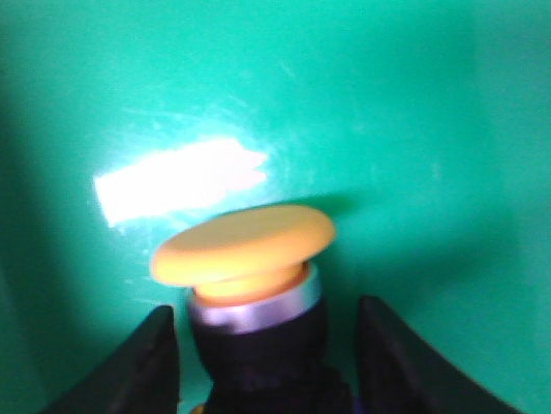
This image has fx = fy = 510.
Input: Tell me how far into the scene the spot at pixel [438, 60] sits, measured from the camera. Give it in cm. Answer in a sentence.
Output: From the viewpoint of this photo, the spot at pixel [438, 60] is 12.5 centimetres away.
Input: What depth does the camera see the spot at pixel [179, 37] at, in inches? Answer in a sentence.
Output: Seen from the camera, the spot at pixel [179, 37] lies at a depth of 5.1 inches.
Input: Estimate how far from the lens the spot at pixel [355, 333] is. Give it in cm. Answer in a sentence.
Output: From where the picture was taken, the spot at pixel [355, 333] is about 9.6 centimetres away.
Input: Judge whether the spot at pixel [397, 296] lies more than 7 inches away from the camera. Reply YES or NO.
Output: NO
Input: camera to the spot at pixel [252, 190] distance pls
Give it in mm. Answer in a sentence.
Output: The distance between the lens and the spot at pixel [252, 190] is 132 millimetres.
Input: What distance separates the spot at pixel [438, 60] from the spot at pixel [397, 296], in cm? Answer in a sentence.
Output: The Euclidean distance from the spot at pixel [438, 60] to the spot at pixel [397, 296] measures 6.0 centimetres.
